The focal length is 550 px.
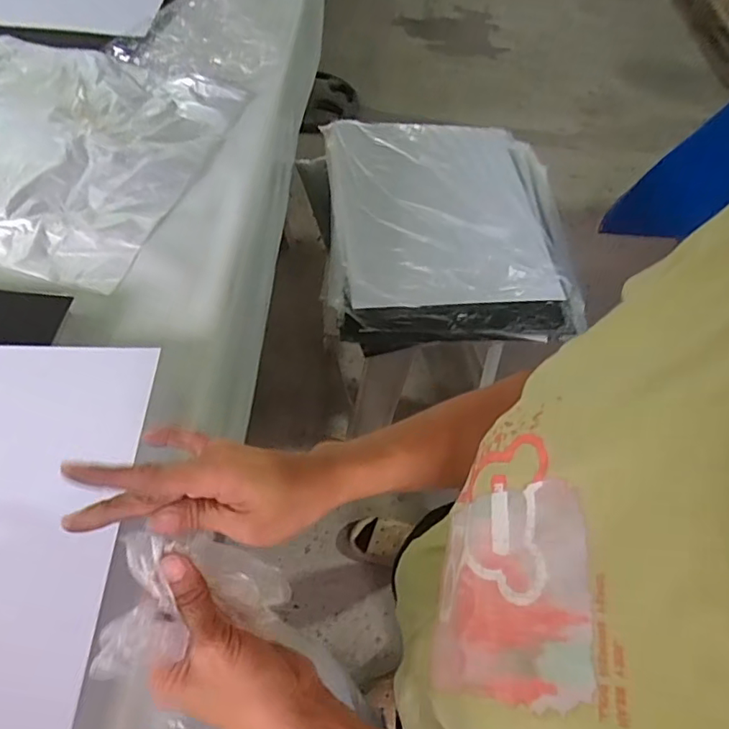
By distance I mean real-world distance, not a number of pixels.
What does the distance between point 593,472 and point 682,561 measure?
5.3 cm

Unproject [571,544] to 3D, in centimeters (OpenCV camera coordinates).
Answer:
(9.4, 8.2, 25.1)

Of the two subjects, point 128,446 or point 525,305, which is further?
point 525,305

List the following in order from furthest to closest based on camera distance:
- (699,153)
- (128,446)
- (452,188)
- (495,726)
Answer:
1. (699,153)
2. (452,188)
3. (128,446)
4. (495,726)

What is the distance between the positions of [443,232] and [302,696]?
33.40 inches

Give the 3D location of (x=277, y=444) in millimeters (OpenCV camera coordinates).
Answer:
(-207, 191, 1321)

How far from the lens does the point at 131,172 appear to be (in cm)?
72.6

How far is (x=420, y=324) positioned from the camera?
915mm

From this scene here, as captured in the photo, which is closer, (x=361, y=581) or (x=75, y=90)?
(x=75, y=90)

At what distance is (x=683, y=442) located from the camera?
220 mm

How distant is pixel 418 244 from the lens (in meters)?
0.994

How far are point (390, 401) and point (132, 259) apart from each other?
70.2cm

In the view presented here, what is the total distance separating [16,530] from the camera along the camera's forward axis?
0.457 metres

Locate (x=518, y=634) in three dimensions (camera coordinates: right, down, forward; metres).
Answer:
(0.071, 0.123, 0.253)

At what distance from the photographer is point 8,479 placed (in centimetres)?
47.7

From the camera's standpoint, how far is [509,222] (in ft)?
3.431

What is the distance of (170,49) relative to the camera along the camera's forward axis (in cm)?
85.4

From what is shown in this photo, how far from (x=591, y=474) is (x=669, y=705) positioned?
0.298 feet

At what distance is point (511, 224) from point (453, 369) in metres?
0.524

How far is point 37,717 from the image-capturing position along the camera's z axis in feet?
1.279

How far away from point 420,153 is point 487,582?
3.271 ft

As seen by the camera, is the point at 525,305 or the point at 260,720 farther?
the point at 525,305

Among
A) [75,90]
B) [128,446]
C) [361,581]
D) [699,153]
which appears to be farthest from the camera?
[699,153]
